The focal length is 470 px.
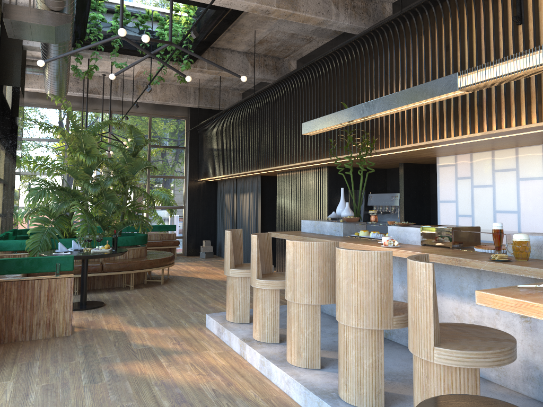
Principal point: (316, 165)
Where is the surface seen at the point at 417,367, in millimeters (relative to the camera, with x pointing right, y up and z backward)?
(524, -1047, -2443)

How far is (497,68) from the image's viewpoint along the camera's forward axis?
3.44 metres

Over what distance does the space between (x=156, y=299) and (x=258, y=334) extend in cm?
323

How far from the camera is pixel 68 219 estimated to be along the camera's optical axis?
8.67 metres

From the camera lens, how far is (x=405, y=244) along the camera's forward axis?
4220 mm

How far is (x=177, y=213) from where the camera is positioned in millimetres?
12757

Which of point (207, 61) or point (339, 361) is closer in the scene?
point (339, 361)

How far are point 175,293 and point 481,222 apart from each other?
4.73m

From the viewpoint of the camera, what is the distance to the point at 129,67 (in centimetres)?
448

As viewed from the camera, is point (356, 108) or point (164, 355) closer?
point (164, 355)

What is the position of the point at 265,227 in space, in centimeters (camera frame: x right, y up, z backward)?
(-111, -137, -1041)

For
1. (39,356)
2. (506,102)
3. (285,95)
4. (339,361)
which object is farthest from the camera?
(285,95)

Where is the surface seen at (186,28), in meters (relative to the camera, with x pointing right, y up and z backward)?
(-2.02, 2.12, -7.29)

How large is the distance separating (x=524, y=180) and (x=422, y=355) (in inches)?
130

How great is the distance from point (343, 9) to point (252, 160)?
377cm

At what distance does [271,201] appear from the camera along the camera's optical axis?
10.5m

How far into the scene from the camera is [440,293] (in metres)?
3.84

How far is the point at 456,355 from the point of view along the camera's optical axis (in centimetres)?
224

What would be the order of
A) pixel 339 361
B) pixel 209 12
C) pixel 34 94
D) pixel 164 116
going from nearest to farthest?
1. pixel 339 361
2. pixel 209 12
3. pixel 34 94
4. pixel 164 116

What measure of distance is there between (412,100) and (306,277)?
1836 mm

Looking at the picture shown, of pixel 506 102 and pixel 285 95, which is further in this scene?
pixel 285 95

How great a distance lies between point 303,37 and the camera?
864cm

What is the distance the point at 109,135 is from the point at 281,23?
6.42 m
